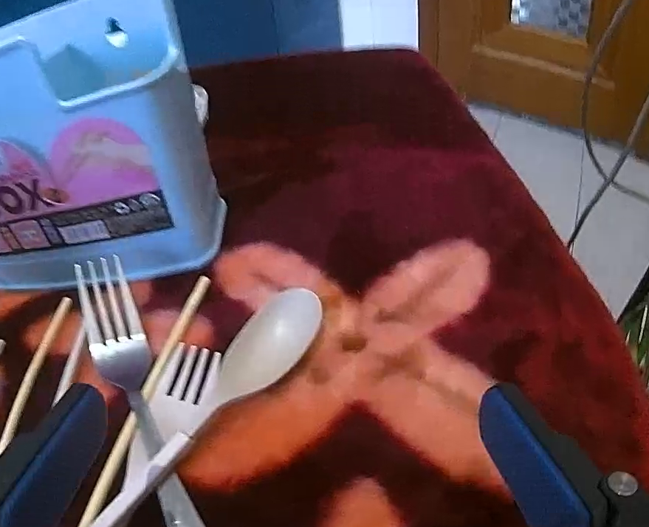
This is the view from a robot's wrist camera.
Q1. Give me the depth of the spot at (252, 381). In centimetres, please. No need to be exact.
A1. 17 centimetres

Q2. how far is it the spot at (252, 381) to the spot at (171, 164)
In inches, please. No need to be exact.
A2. 4 inches

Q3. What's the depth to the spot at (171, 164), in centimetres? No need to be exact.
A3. 20 centimetres

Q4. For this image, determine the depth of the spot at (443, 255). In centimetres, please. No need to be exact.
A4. 23 centimetres

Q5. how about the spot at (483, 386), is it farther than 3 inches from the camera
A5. yes

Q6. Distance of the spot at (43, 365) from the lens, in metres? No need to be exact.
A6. 0.19 metres

